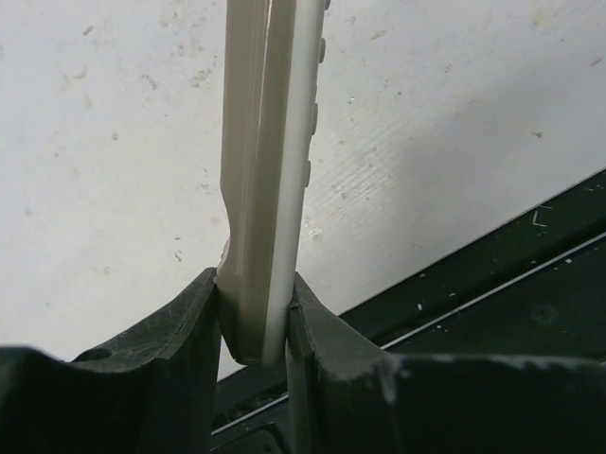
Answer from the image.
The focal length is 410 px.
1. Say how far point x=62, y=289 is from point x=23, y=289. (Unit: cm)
Close to 5.7 cm.
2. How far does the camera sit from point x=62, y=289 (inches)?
It's 15.4 in away.
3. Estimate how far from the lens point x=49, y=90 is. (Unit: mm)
Somewhere near 393 mm.
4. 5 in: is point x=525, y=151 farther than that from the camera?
Yes.
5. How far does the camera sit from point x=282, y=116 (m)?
0.092 m or so.
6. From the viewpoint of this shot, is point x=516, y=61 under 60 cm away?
Yes.
